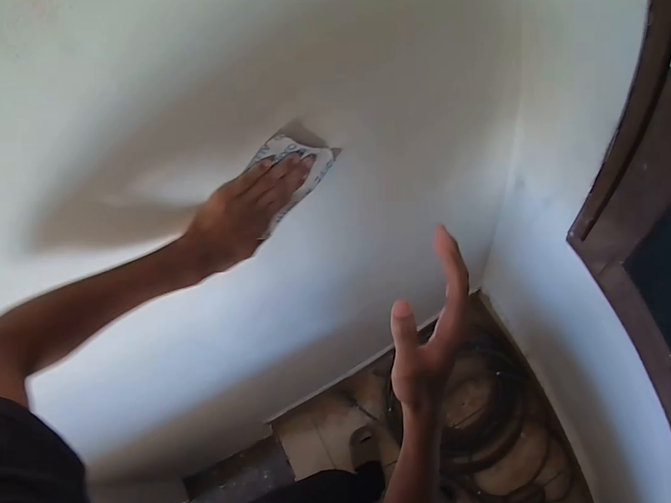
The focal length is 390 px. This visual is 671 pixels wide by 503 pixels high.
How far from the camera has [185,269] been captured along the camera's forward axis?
39.3 cm

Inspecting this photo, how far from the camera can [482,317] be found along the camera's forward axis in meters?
1.386

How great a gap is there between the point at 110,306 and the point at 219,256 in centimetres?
13.8

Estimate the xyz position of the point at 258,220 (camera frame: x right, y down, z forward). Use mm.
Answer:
(-89, -37, 443)

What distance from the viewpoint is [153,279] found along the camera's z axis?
36.5 cm

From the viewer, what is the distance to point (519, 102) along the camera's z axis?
1.911 ft

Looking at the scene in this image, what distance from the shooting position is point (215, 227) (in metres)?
0.405

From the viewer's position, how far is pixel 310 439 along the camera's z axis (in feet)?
4.539

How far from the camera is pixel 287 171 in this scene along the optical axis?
43.5 centimetres

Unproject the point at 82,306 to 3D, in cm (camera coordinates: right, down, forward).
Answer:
(-22.9, 4.7, 29.4)

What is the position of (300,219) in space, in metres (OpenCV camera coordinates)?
(-0.045, -0.042, 0.501)

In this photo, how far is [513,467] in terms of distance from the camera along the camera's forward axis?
44.19 inches

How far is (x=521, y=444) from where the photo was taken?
1.152 meters
